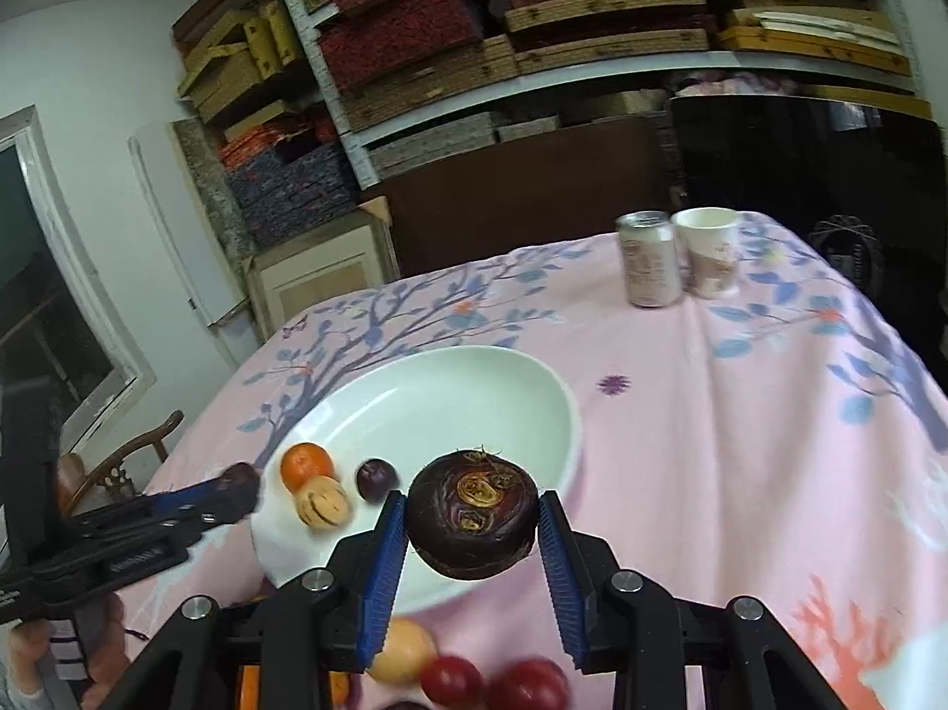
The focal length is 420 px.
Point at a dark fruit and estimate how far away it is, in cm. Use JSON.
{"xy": [375, 477], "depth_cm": 28.7}
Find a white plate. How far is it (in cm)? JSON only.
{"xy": [432, 404], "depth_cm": 37.0}
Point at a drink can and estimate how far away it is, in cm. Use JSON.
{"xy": [646, 233], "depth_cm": 35.5}
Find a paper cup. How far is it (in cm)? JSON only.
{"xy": [706, 230], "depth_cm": 32.9}
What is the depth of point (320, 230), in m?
1.24
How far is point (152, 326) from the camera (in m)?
1.09
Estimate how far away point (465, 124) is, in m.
1.03
